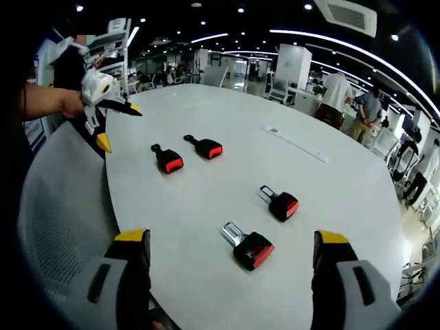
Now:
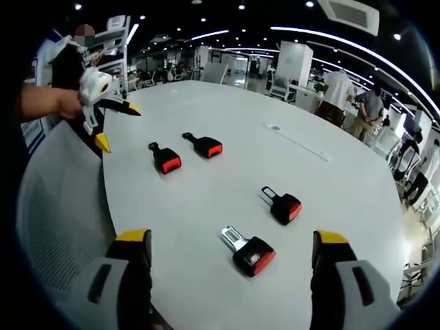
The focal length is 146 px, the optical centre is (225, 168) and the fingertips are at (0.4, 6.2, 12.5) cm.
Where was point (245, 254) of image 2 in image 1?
[245, 248]
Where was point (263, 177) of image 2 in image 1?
[262, 177]
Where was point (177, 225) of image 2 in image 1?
[179, 223]
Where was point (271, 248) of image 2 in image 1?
[269, 242]
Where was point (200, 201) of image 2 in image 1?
[201, 200]
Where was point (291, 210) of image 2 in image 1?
[288, 207]
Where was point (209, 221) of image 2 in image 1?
[209, 220]
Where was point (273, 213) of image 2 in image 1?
[271, 210]
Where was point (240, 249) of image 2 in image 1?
[240, 243]
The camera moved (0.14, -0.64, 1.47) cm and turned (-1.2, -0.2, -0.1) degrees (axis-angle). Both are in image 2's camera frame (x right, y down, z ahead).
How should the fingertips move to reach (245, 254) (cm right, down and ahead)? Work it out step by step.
Match in image 1: (245, 248)
Lens distortion: too large to triangulate
Depth ≈ 17.0 cm
Right of the camera ≈ 2.8 cm
Down from the camera ≈ 11.6 cm
Offset = (right, down, depth) - fingertips = (2.8, 11.6, 17.0) - (0.4, 6.2, 12.5) = (2.4, 5.4, 4.5) cm
Between the fingers? no
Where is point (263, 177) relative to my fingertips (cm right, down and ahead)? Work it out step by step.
Match in image 1: (262, 177)
Lens distortion: small
With the camera's turn undone = (262, 177) rotated by (1.2, 0.2, 0.1) degrees = (262, 174)
Disparity in y = 174 - 177 = -3 px, too small to triangulate
Depth ≈ 32.6 cm
Right of the camera ≈ 8.8 cm
Down from the camera ≈ 2.2 cm
Offset = (right, down, depth) - fingertips = (8.8, 2.2, 32.6) - (0.4, 6.2, 12.5) = (8.4, -4.0, 20.1) cm
Between the fingers? no
